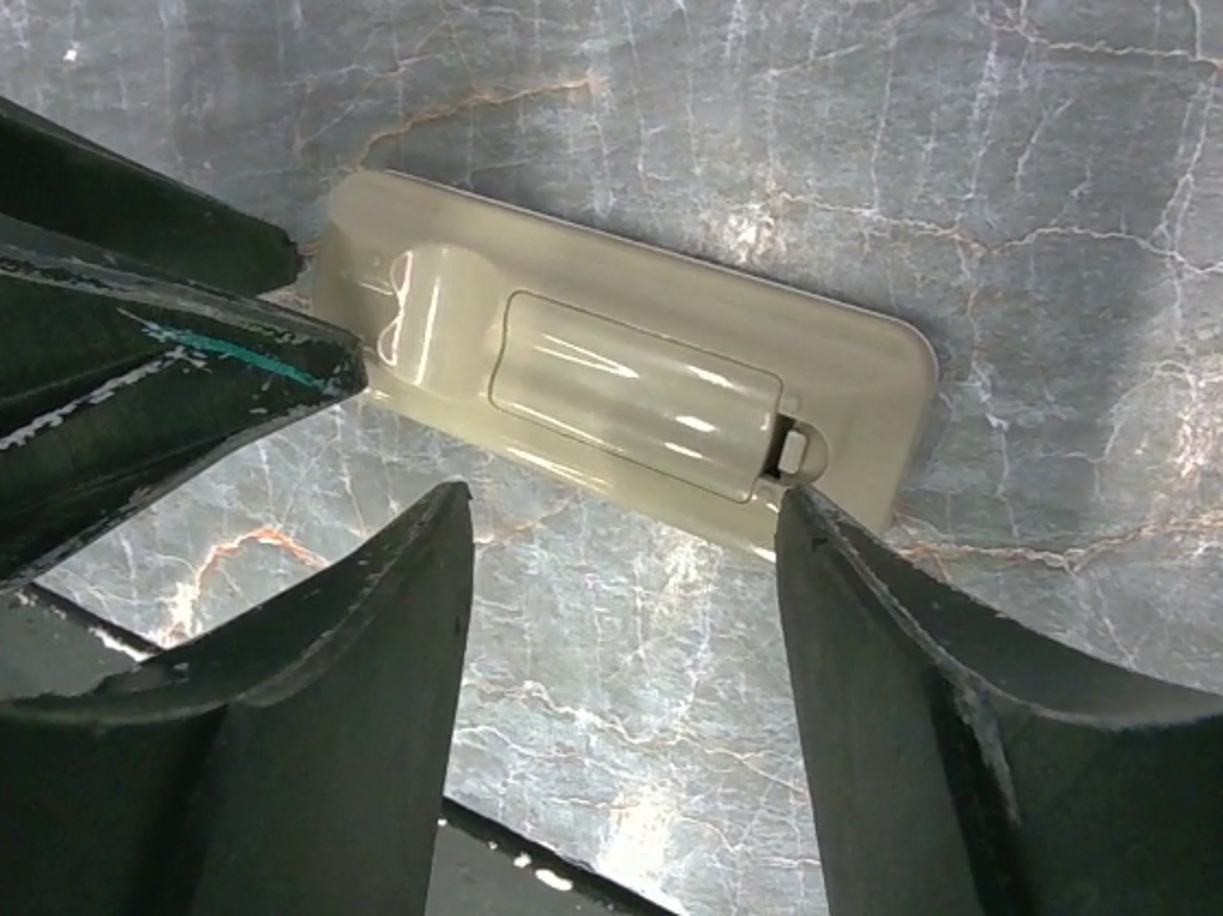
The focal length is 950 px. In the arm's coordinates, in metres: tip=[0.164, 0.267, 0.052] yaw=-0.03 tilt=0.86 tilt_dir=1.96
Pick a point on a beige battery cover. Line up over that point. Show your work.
Beige battery cover: at (694, 387)
Where the gripper would land: (686, 471)
Offset right in the image: about 0.003 m
Offset up in the image: about 0.016 m
Image right, in the arm's axes = (cos(yaw), sin(yaw)) = (cos(-0.03), sin(-0.03)) = (1.000, -0.030)
Image up, in the arm's axes = (-sin(yaw), cos(yaw)) = (0.030, 1.000)
Move = offset right * image right + offset up * image up = 0.003 * (1.000, -0.030) + 0.016 * (0.030, 1.000) = (0.003, 0.016) m
Goal = tip + move = (0.164, 0.267) + (0.003, 0.016) = (0.167, 0.283) m
Distance to move = sqrt(0.003^2 + 0.016^2) = 0.016 m
Lined up to begin with (within 0.02 m)? 0.016 < 0.02, so yes
